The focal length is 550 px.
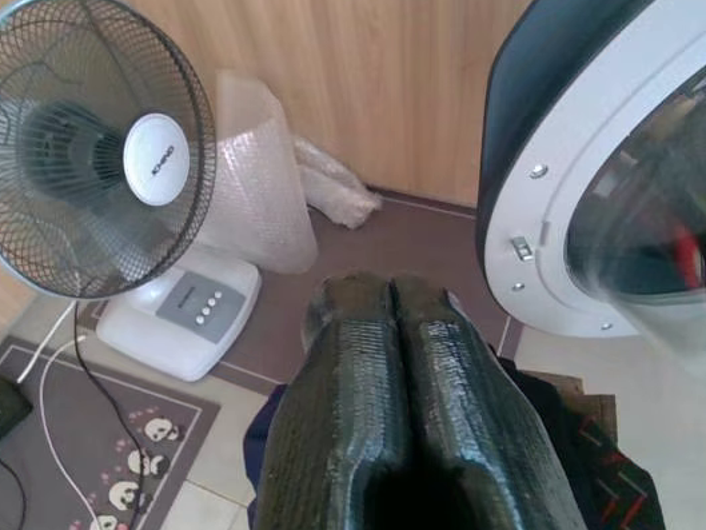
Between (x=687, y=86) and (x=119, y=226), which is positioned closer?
(x=687, y=86)

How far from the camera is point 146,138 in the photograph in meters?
0.561

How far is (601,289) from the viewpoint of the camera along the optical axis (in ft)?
1.423

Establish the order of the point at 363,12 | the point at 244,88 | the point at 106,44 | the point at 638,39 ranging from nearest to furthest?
the point at 638,39 → the point at 106,44 → the point at 363,12 → the point at 244,88

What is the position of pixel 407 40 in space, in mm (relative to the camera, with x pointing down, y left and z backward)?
(-310, -75, -750)

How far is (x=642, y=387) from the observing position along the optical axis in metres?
0.785

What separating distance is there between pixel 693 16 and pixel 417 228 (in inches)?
28.32

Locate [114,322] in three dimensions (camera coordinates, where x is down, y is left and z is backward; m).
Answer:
(0.097, 0.407, -0.924)

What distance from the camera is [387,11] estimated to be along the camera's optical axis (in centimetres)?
72.5

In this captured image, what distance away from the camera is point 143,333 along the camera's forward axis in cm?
90.0

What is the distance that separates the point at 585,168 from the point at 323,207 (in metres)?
0.682

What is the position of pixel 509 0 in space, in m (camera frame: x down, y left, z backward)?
(-0.314, -0.186, -0.646)

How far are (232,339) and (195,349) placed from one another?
0.203ft

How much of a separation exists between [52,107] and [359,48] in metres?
0.420

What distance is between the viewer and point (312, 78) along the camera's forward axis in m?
0.874

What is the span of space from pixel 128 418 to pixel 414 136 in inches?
25.48

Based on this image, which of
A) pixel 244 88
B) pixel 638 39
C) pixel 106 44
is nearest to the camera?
pixel 638 39

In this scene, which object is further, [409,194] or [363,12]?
[409,194]

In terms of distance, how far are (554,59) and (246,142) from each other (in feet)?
1.800

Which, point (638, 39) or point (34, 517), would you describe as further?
point (34, 517)

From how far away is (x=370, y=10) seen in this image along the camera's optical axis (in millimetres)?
734

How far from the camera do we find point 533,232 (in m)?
0.391

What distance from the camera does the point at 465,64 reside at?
745 mm
